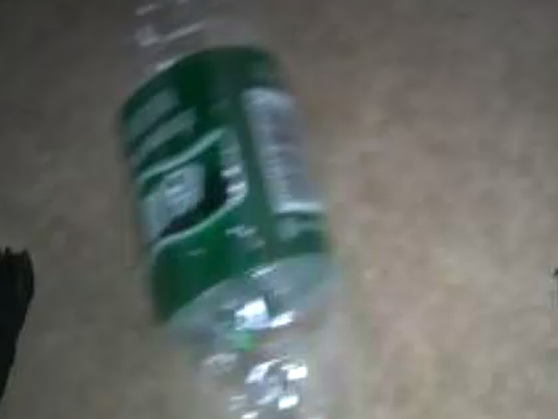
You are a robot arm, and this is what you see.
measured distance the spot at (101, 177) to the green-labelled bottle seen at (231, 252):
9 cm
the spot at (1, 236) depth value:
23 cm
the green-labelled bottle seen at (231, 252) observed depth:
18 cm
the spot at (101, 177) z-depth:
25 cm
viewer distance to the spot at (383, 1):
30 cm
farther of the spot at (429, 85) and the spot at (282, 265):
the spot at (429, 85)
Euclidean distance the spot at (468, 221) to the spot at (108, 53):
16 cm
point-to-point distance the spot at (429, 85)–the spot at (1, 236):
18 cm
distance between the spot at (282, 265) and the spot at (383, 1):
15 cm
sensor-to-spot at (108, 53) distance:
27 cm
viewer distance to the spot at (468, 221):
26 cm
